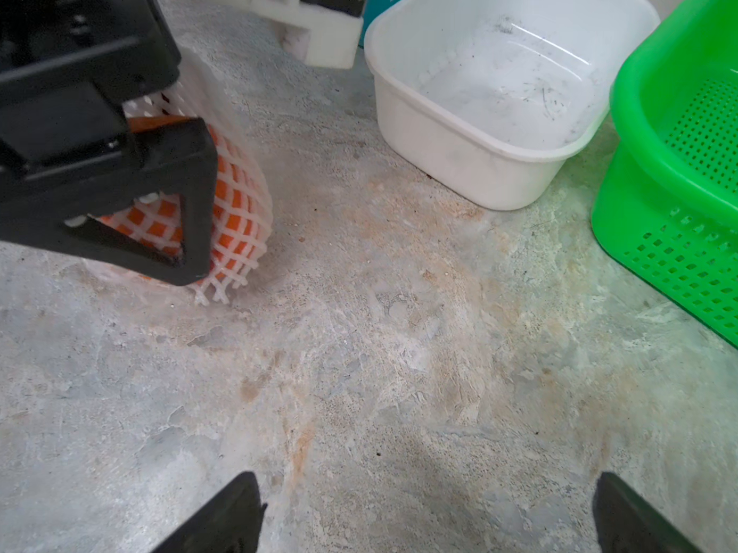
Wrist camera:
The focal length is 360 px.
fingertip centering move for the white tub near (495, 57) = right by 69 millimetres / up by 116 millimetres
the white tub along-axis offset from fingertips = 343 millimetres
